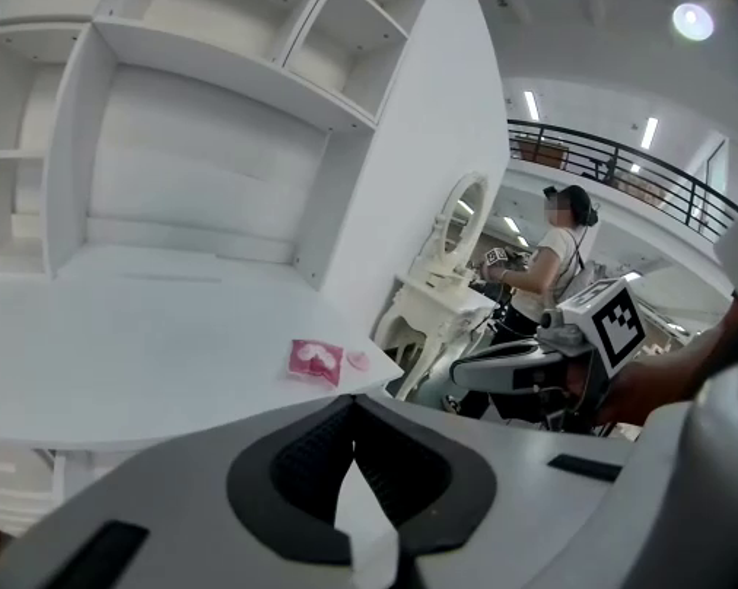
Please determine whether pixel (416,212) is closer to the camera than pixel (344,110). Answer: no
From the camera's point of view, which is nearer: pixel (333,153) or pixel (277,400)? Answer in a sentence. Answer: Checking pixel (333,153) against pixel (277,400), the one with less depth is pixel (277,400).
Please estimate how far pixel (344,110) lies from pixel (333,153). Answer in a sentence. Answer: In the real scene, pixel (344,110) and pixel (333,153) are separated by 8.5 in, point to point.
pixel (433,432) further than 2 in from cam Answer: yes
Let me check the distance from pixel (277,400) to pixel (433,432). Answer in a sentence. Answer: distance from pixel (277,400) to pixel (433,432) is roughly 11.0 in
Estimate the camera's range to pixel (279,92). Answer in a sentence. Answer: Pixel (279,92) appears at a camera distance of 15.9 in.
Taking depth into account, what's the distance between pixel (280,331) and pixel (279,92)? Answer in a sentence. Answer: Measured in 3D, the distance from pixel (280,331) to pixel (279,92) is 23.2 in.
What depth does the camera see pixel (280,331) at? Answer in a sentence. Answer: In this image, the depth of pixel (280,331) is roughly 16.8 in.
